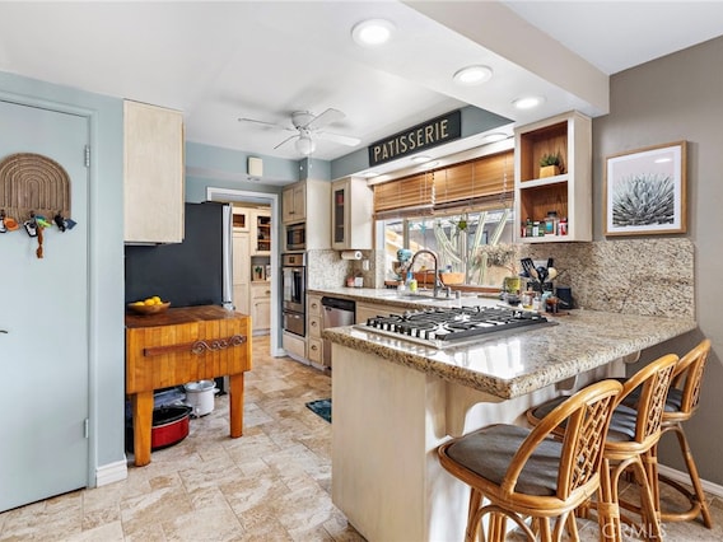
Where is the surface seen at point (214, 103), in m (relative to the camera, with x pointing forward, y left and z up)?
(3.09, 1.16, 1.32)

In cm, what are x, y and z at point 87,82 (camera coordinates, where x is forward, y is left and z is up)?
(204, 142, 98)

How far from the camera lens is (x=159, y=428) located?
2560 mm

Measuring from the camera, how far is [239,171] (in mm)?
4361

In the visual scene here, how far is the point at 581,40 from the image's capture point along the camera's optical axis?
83.1 inches

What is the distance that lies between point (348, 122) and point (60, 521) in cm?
329

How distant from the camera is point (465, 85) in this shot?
6.89 feet

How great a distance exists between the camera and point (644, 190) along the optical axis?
7.56 ft

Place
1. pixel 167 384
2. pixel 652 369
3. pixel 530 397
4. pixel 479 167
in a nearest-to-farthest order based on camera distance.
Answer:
pixel 652 369 → pixel 530 397 → pixel 167 384 → pixel 479 167

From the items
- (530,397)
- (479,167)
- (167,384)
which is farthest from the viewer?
(479,167)

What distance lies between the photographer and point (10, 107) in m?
1.94

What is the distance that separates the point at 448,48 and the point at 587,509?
2.25 meters

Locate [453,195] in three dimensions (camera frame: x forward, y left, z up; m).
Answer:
(3.70, -0.88, 0.72)

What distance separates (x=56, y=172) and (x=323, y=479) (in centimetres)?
219

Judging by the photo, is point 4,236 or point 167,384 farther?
point 167,384

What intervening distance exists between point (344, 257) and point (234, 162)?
169cm

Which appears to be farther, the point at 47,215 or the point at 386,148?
the point at 386,148

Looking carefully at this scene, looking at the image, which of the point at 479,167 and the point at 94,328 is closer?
the point at 94,328

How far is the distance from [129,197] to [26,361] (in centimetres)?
100

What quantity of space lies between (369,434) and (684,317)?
6.24ft

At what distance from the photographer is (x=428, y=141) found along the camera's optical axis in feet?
11.1

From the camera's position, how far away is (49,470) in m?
2.05

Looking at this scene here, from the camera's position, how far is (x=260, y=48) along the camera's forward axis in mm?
2276
